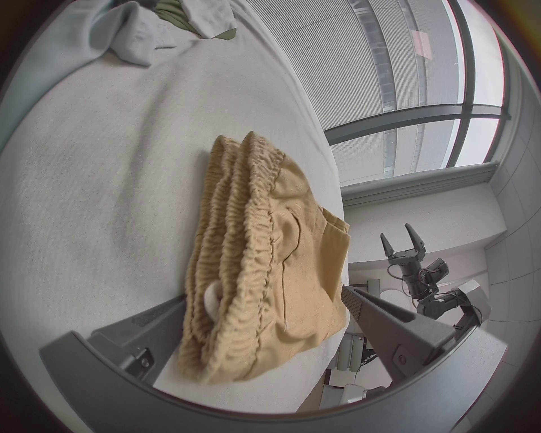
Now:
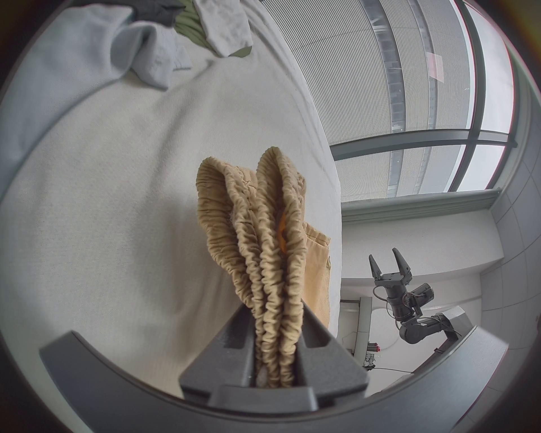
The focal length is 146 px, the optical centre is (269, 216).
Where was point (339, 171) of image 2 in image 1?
[336, 155]
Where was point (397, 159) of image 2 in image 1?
[391, 139]
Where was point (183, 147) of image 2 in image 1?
[169, 121]
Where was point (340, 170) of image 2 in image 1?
[336, 154]
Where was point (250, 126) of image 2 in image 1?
[243, 104]
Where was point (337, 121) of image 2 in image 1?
[328, 106]
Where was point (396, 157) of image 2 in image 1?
[389, 138]
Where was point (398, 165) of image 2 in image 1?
[392, 145]
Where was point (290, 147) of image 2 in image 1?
[287, 128]
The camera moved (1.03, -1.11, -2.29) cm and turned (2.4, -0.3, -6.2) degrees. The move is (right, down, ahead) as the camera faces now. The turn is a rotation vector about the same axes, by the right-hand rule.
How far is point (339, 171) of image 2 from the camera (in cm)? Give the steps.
In image 1: (336, 155)
Lens distortion: too large to triangulate
Depth ≈ 138.4 cm
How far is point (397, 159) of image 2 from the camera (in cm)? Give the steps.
In image 1: (391, 139)
Lens distortion: too large to triangulate
Depth ≈ 106.0 cm
